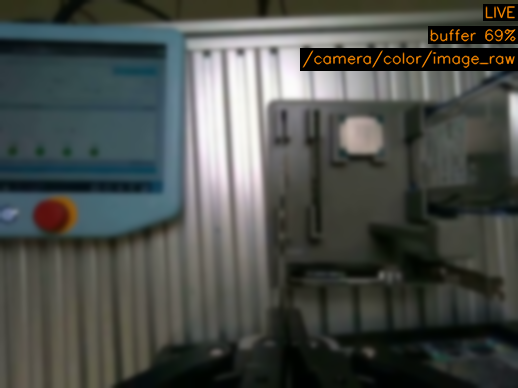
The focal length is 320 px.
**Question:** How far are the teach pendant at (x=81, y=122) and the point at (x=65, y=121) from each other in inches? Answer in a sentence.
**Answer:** I get 0.7 inches.

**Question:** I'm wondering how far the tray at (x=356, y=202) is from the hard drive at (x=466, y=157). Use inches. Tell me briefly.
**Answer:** Straight line: 4.9 inches.

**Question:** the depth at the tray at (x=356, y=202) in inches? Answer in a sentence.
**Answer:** Its depth is about 14.7 inches.

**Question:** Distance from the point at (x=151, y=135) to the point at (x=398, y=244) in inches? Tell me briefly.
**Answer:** Looks like 12.1 inches.

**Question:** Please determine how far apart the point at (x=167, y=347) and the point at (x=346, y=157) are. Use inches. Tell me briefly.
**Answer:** 11.7 inches or so.

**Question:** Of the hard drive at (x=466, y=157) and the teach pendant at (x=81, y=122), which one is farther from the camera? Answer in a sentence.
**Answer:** The teach pendant is more distant.

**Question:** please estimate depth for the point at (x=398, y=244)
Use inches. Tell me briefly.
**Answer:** About 14.7 inches.

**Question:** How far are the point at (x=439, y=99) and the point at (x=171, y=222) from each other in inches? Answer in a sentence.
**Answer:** That's roughly 14.0 inches.

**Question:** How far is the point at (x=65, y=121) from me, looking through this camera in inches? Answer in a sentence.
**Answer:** I'd say 13.4 inches.

